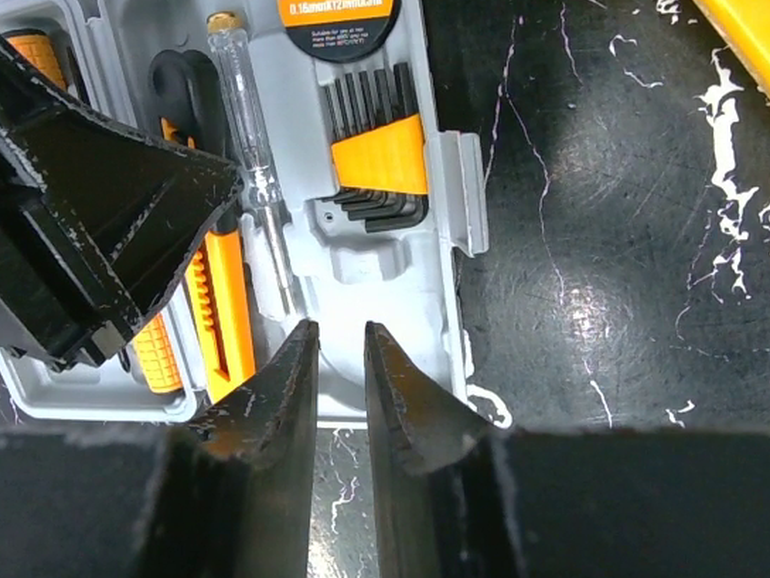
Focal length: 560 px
To line up with the gold cap near (x=222, y=20), the gripper should sidestep left.
Horizontal side of the orange-and-black utility knife near (x=184, y=85) where the fingertips appear: right
